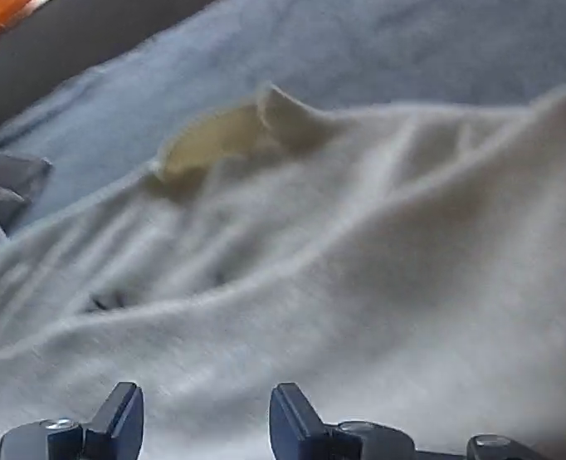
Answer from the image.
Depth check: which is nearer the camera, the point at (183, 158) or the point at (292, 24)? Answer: The point at (183, 158).
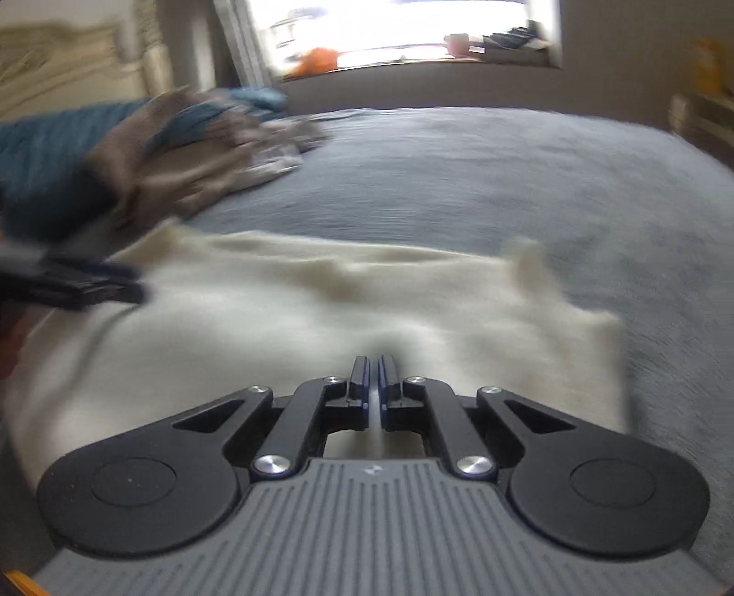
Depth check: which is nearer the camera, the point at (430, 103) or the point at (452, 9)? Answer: The point at (430, 103).
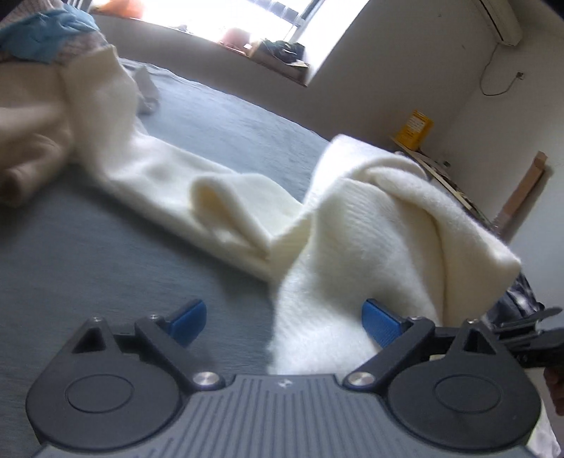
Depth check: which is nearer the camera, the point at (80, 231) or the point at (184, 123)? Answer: The point at (80, 231).
